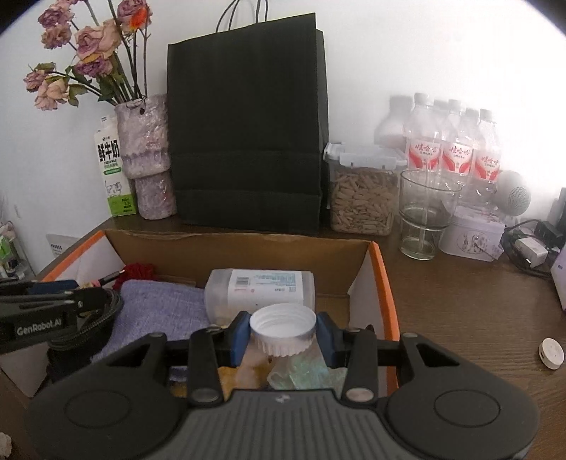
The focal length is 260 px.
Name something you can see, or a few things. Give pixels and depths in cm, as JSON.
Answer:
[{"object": "folded lavender cloth", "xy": [163, 304], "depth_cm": 19.5}, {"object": "white ribbed plastic cap", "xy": [282, 329], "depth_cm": 12.3}]

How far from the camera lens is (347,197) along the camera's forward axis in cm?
36.2

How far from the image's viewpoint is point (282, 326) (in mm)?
125

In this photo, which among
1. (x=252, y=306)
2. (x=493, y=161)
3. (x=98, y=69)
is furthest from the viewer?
(x=493, y=161)

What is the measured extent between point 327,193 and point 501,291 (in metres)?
0.293

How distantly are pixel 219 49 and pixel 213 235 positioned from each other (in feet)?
0.941

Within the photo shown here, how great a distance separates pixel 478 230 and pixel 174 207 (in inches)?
20.86

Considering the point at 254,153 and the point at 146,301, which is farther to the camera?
the point at 254,153

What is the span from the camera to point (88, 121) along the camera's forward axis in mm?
506

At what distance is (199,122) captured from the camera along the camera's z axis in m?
0.355

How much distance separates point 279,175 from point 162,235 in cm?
18.4

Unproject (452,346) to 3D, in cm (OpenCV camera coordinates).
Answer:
(16.2, 8.8, 20.5)

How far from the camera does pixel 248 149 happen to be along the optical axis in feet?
1.176

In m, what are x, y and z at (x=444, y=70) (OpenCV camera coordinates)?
(0.268, -0.310, 0.296)

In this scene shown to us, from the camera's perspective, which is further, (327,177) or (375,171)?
(327,177)

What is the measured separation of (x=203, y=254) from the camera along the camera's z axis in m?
0.271

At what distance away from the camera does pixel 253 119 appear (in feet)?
1.096

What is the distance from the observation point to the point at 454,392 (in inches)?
1.93
